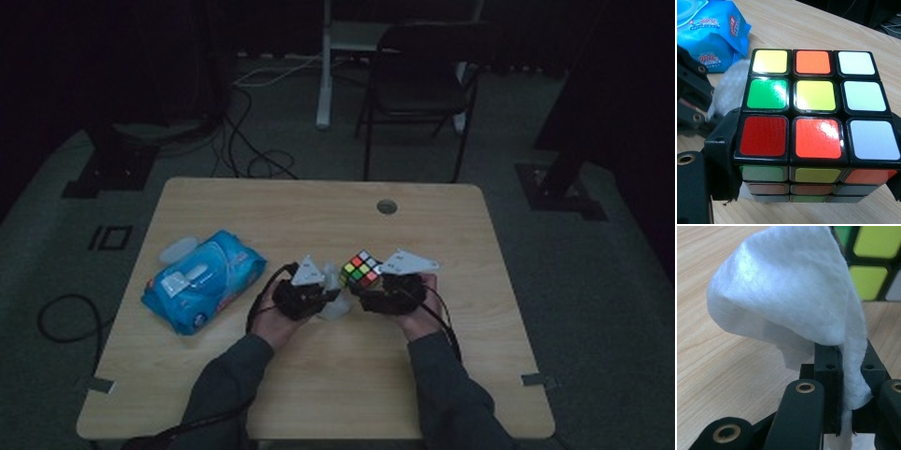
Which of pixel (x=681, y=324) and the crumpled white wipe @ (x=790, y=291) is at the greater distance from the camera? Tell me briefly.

I'd go with pixel (x=681, y=324).

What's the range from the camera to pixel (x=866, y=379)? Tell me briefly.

7.6 centimeters from the camera.

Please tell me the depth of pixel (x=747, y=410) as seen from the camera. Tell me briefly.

It's about 14.6 centimeters away.

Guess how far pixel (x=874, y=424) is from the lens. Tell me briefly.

That's 7.6 centimeters.

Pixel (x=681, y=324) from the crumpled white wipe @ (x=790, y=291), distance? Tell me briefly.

I get 13.8 centimeters.

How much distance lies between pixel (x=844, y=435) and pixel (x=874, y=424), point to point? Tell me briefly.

Somewhere around 1.2 centimeters.

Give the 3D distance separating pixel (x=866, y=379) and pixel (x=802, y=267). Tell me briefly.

The distance is about 4.4 centimeters.

